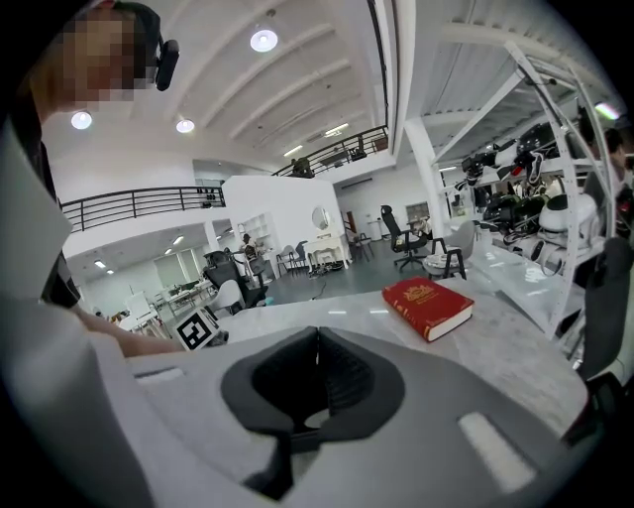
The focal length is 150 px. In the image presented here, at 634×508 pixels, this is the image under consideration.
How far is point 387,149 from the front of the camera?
368.4cm

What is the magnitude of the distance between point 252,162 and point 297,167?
3.014 m

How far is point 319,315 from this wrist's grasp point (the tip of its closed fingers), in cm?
51.0

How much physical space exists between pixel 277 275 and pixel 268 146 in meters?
7.029

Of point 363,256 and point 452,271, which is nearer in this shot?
point 452,271

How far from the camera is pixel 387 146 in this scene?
3.865m

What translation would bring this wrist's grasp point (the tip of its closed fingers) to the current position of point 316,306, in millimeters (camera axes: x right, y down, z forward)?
(2, 187, 552)

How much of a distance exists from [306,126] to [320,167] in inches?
129.09

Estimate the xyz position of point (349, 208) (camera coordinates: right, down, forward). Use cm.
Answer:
(117.5, -165.3, 535.5)

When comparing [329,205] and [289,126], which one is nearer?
[329,205]

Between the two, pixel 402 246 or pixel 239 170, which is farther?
pixel 239 170

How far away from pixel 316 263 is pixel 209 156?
604.7 cm

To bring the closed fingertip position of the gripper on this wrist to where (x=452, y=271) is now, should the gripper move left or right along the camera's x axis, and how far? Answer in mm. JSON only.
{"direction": "right", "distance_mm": 1194}

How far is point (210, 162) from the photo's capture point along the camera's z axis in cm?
493.6

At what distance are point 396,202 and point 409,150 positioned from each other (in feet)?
6.430

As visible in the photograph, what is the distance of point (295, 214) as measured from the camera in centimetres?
398.1

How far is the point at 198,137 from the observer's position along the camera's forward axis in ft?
13.432

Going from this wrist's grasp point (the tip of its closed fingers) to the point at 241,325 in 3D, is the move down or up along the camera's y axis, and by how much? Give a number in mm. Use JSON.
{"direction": "down", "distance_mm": 299}

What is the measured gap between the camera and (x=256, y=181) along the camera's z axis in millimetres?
4153

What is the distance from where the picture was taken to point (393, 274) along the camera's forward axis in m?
2.364

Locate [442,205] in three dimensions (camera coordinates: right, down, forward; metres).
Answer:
(1.866, -0.711, 1.799)

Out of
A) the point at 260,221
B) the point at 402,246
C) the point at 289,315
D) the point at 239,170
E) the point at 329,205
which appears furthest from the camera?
the point at 239,170

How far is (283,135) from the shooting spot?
246.19 inches

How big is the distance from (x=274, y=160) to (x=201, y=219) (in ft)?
18.589

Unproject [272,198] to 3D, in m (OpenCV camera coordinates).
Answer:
(-1.294, -1.583, 4.106)

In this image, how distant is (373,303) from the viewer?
548mm

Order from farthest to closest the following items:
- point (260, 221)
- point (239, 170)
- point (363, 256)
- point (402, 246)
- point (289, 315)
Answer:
1. point (239, 170)
2. point (260, 221)
3. point (363, 256)
4. point (402, 246)
5. point (289, 315)
